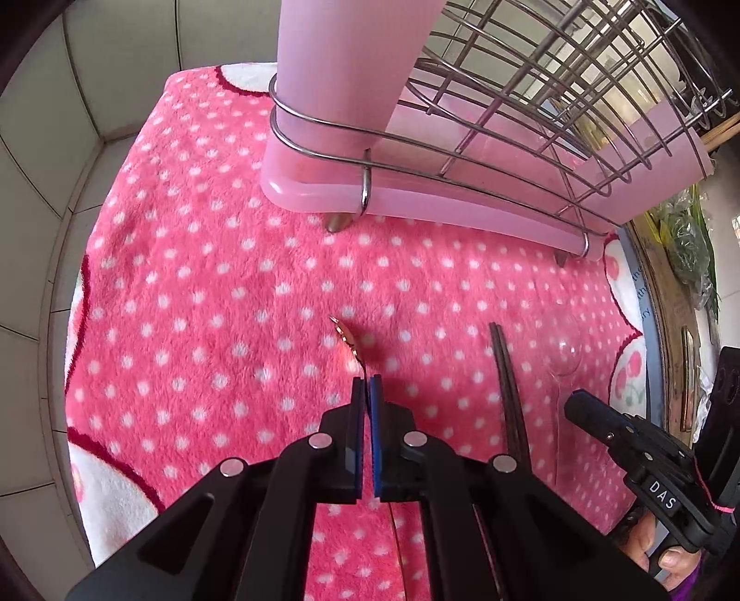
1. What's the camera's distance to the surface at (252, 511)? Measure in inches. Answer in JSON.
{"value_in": 2.4}
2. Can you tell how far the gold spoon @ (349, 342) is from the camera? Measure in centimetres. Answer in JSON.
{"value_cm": 13.8}
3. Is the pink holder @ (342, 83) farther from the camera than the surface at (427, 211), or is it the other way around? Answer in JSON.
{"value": "surface at (427, 211)"}
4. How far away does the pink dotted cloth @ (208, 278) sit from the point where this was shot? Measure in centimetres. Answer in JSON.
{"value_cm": 12.7}
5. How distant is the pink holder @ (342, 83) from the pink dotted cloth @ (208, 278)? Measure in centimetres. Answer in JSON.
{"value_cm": 10.8}
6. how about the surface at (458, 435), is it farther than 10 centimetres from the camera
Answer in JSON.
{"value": true}
